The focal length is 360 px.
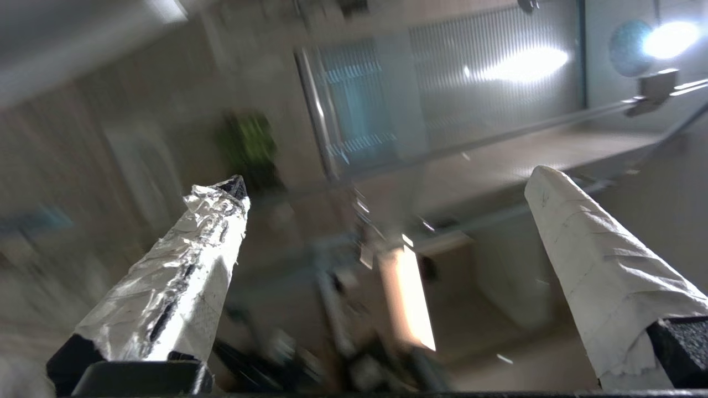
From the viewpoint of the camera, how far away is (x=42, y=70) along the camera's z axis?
65.5 centimetres

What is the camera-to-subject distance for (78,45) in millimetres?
658

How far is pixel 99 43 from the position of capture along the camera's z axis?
0.664 m

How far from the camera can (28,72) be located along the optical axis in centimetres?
65.1
